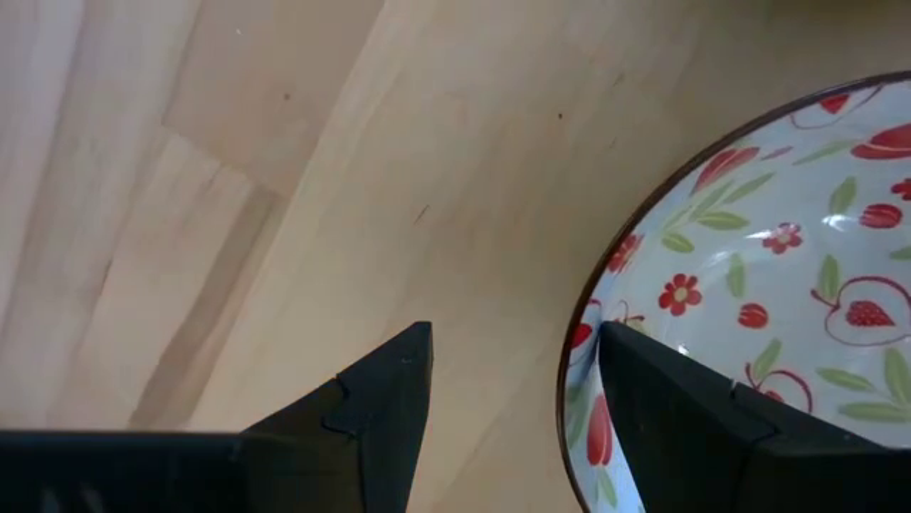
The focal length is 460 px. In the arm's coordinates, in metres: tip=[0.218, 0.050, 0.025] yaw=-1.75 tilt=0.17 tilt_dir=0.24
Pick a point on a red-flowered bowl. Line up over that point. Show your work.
Red-flowered bowl: at (755, 270)
Going straight down, the gripper lands at: (500, 299)
Gap right in the picture: about 0.068 m
Gap up in the picture: about 0.013 m
Picture right, in the arm's axes = (cos(yaw), sin(yaw)) = (cos(-1.75), sin(-1.75)) = (-0.178, -0.984)
Picture up, in the arm's axes = (-sin(yaw), cos(yaw)) = (0.984, -0.178)
Move = gap right * picture right + gap up * picture up = 0.068 * (-0.178, -0.984) + 0.013 * (0.984, -0.178) = (0.001, -0.069) m
New position = tip + move = (0.218, 0.050) + (0.001, -0.069) = (0.219, -0.019) m
Length of the move = sqrt(0.001^2 + (-0.069)^2) = 0.069 m
Lined up before the move (within 0.02 m)? 0.069 >= 0.02, so no
